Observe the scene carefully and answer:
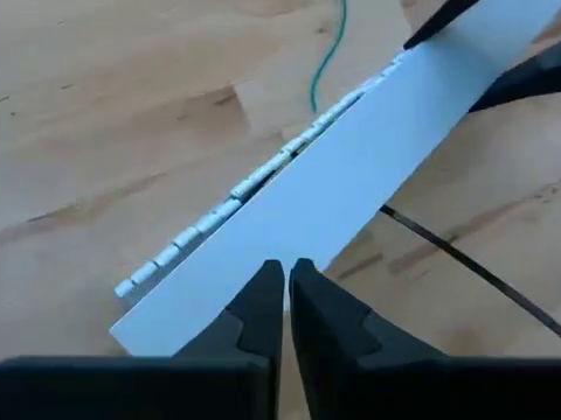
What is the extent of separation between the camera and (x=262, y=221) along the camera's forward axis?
0.560ft

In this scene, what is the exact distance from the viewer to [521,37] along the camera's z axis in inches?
10.36

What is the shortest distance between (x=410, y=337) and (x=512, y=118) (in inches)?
14.68

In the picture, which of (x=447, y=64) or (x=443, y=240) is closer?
(x=447, y=64)

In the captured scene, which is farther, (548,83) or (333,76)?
(333,76)

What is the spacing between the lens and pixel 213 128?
0.258m

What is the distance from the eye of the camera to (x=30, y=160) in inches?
8.39

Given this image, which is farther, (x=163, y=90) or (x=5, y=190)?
(x=163, y=90)

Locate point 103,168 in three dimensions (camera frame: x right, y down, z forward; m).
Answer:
(-0.111, -0.026, 0.227)

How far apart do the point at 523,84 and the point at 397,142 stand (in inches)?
3.39

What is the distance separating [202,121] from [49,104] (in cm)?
9.6

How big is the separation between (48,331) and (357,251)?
20.7cm

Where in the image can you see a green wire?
(330, 53)

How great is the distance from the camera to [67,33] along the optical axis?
0.768ft

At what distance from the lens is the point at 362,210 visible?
195mm

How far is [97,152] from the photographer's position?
8.96 inches

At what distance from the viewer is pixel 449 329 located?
299 millimetres

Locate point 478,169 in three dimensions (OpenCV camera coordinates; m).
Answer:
(0.169, -0.035, 0.340)
